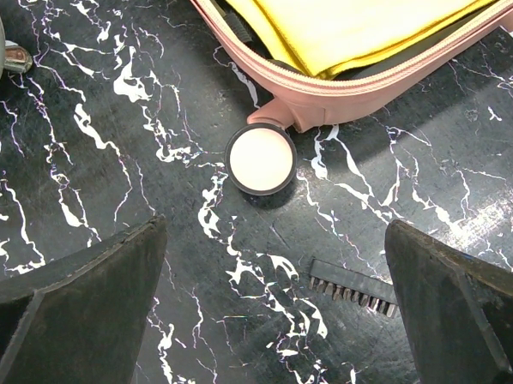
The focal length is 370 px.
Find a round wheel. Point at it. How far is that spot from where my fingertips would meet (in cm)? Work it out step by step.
Where the fingertips would meet: pixel (273, 226), depth ≈ 14.9 cm
Round wheel: pixel (260, 148), depth ≈ 27.4 cm
Ahead = object depth − fingertip depth = 27.4 − 14.9 = 12.5 cm
Right of the fingertips ≈ -1.2 cm
Down from the fingertips ≈ -4.2 cm
Straight-line distance = √(ahead² + right² + down²) = √(12.5² + (-1.2)² + (-4.2)²) = 13.2 cm
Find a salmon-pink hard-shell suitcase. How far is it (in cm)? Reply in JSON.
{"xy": [312, 101], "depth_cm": 23.0}
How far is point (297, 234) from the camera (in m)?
0.315
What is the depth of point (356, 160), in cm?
32.3
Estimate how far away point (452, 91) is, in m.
0.329
